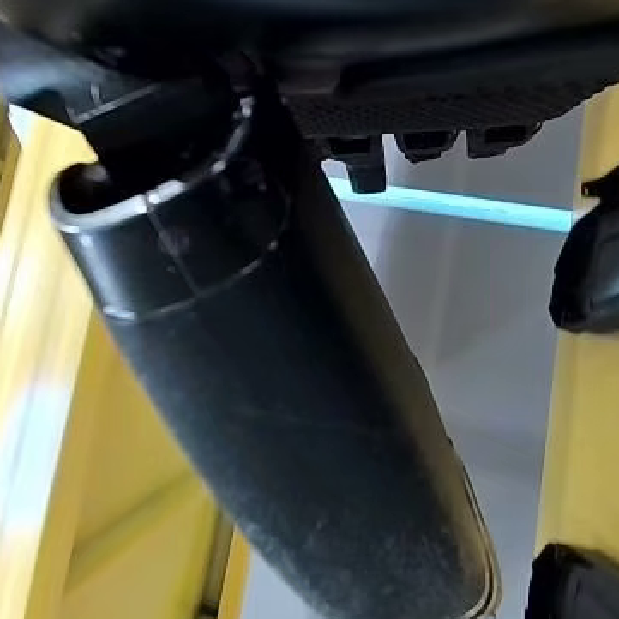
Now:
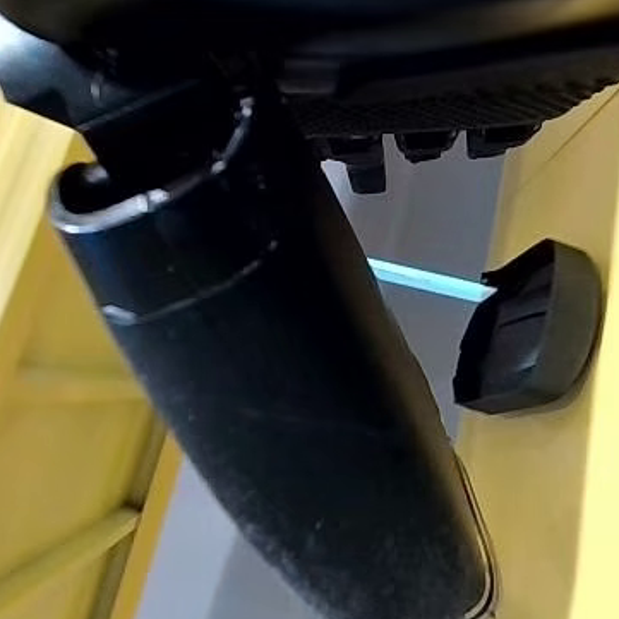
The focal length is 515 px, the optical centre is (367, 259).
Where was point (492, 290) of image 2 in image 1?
[592, 205]
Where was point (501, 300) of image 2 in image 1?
[601, 216]
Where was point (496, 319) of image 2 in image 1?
[596, 237]
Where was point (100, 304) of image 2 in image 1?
on the gripper
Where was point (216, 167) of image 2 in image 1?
on the gripper
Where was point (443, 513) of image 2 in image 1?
on the gripper
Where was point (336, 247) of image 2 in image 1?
on the gripper
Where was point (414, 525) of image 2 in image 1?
on the gripper
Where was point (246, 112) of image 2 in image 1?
on the gripper
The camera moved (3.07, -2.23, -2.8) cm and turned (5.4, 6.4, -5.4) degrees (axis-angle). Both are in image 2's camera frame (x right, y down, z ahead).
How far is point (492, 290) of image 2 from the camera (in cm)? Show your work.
Match in image 1: (592, 205)
Lens distortion: small
With the camera's turn undone = (592, 205) rotated by (-5.4, -6.4, 5.4) degrees = (527, 273)
Parallax in x = 527 - 492 = 35 px
Pixels from centre = 527 - 367 = 160 px
Depth = (focal length * move right - pixels from centre * move ahead) / parallax = (515 * 3.07 - 160 * (-2.8)) / 35 = (1581.05 - (-448)) / 35 = 2029.05 / 35 = 58.0 cm
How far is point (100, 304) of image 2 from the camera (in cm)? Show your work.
Match in image 1: it moves with the camera, so can't triangulate
Estimated depth: about 5.7 cm
